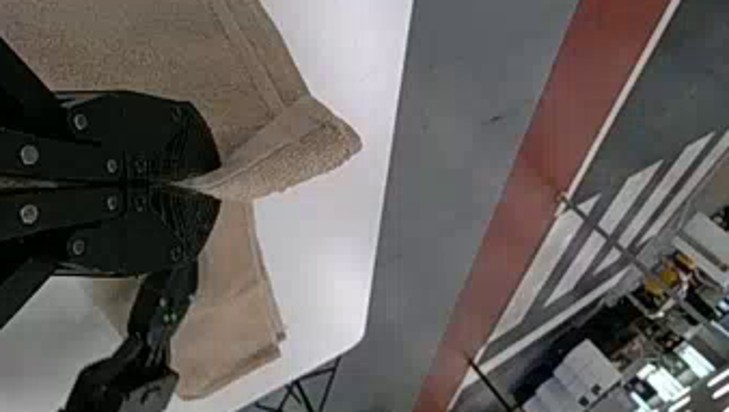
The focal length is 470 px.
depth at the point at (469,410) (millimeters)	7703
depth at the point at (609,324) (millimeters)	8554
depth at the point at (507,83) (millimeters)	2073
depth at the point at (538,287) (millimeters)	4949
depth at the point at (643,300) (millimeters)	8212
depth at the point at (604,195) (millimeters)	4086
